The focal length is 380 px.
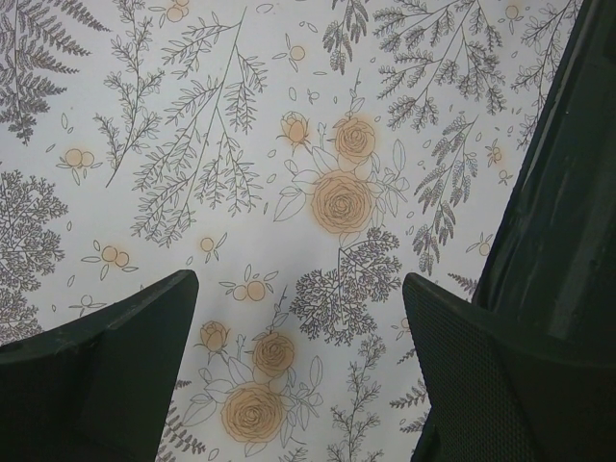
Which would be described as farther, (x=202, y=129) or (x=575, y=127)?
(x=575, y=127)

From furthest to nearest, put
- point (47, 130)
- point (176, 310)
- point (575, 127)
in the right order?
point (575, 127), point (47, 130), point (176, 310)

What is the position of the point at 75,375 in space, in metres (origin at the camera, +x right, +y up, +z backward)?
(-0.043, -0.027, -0.071)

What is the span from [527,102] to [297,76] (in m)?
0.158

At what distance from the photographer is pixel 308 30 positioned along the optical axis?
235 mm

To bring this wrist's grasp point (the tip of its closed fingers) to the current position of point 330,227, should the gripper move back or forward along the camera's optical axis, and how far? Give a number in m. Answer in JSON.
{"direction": "forward", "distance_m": 0.093}

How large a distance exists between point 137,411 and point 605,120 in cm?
33.0

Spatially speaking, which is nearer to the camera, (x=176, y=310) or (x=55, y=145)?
(x=176, y=310)

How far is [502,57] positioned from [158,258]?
26.1cm

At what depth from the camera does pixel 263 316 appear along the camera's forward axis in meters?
0.240

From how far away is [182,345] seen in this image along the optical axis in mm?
135

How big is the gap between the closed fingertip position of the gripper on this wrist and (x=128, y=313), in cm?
6.8

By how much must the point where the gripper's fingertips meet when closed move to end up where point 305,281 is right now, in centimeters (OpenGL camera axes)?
(0.5, -1.2, -9.2)

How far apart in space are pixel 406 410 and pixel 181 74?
26.1cm

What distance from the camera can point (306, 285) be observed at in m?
0.242

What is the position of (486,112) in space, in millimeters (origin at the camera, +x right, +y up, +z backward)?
(125, 82, -251)

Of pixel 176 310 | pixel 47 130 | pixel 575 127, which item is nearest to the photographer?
pixel 176 310

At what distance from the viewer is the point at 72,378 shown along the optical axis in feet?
0.231

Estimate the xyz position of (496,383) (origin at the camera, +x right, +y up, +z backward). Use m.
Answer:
(0.040, -0.031, -0.077)

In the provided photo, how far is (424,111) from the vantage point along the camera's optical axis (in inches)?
9.69

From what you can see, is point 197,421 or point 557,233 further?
point 557,233

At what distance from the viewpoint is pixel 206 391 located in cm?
23.7

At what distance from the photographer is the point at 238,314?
238 mm

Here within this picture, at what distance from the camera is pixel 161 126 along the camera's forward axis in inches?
8.95

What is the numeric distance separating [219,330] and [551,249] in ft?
0.765

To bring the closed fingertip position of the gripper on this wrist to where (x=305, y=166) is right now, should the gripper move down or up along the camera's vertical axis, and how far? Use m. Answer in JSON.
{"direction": "up", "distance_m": 0.061}

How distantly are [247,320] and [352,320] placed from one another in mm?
68
